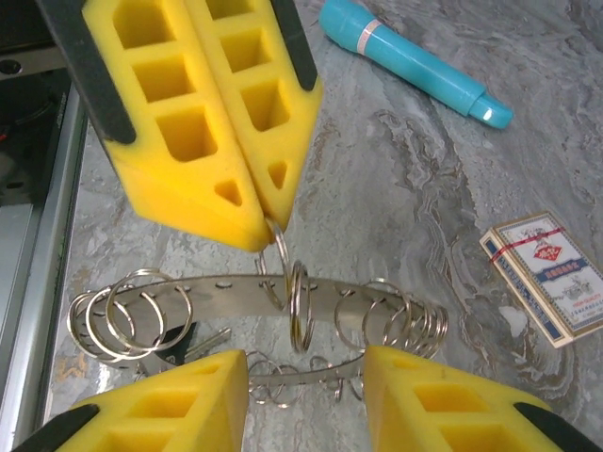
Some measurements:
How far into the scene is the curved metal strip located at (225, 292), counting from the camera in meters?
Looking through the camera, the curved metal strip located at (225, 292) is about 0.100 m away.

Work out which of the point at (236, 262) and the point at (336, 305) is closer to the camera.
Depth-wise, of the point at (236, 262) and the point at (336, 305), the nearer is the point at (336, 305).

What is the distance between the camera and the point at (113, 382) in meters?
In this image, the depth of the point at (113, 382) is roughly 0.206 m.

